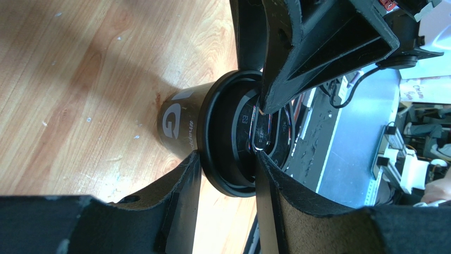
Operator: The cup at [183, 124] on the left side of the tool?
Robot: yes
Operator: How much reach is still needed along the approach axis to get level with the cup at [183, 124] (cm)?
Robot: 2.7
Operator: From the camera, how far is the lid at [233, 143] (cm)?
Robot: 13.3
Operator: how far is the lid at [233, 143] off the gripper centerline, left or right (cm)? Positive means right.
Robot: +0.3
